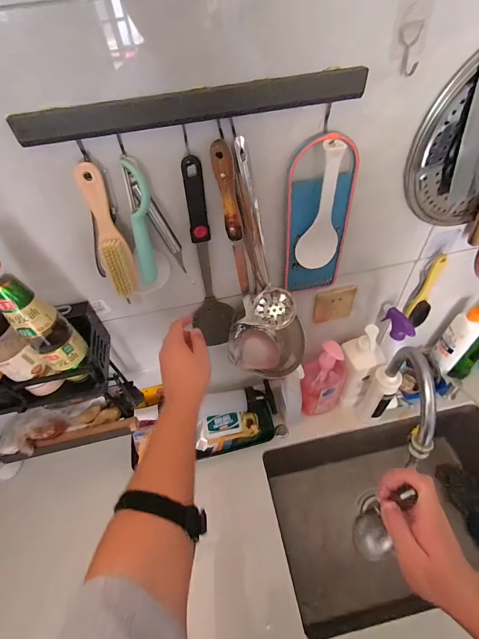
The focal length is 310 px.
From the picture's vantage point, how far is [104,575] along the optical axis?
0.912 ft

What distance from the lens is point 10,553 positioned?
0.803m

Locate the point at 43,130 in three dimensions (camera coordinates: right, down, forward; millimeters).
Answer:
(-210, -202, 333)

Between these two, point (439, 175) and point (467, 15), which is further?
point (439, 175)

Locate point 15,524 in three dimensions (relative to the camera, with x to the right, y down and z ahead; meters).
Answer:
(-0.593, 0.543, 0.825)

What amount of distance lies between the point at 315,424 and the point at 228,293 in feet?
1.479

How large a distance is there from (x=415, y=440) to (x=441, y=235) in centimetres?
37.5

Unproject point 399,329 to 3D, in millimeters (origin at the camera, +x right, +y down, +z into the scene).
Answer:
(346, 21, 676)

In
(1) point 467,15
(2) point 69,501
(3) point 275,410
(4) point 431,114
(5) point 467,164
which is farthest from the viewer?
(2) point 69,501

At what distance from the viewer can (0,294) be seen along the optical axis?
1.195ft

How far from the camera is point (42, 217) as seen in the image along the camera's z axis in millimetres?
469

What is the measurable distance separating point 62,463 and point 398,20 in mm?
1176

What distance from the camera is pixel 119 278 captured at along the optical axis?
16.52 inches

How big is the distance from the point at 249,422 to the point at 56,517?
25.33 inches

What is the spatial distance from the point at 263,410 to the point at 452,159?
623mm

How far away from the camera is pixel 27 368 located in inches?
18.12

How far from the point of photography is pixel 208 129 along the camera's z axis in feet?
1.223

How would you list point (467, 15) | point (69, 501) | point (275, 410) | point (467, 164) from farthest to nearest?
point (69, 501), point (275, 410), point (467, 164), point (467, 15)

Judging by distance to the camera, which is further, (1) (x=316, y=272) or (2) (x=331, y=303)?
(2) (x=331, y=303)

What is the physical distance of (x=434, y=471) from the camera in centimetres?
92.3

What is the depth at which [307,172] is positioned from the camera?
0.431m

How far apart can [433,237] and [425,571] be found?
0.515m
